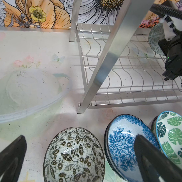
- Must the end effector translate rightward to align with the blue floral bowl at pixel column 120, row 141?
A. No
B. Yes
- B
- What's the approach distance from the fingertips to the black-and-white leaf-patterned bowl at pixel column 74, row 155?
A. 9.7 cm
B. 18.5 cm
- A
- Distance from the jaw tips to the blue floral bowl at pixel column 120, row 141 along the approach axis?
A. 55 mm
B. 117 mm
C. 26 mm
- B
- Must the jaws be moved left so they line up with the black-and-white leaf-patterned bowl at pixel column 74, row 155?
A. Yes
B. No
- A
